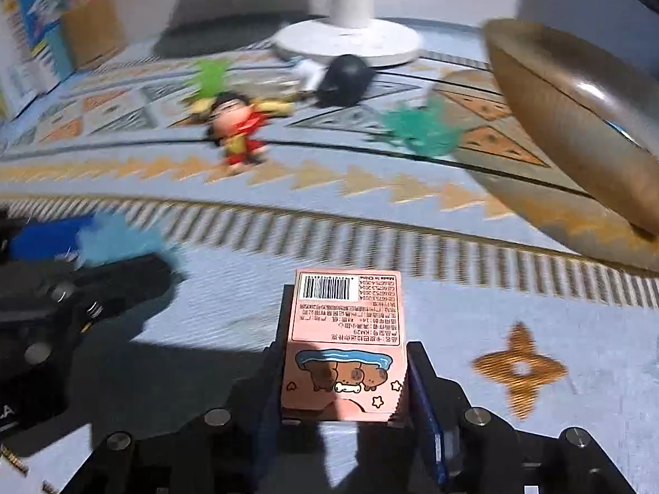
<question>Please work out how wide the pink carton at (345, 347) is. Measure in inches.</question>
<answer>1.5 inches</answer>
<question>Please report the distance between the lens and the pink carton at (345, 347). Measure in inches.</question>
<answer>4.3 inches</answer>
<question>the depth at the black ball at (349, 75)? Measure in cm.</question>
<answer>21.3 centimeters</answer>
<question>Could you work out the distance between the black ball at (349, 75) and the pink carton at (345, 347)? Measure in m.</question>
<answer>0.191 meters</answer>
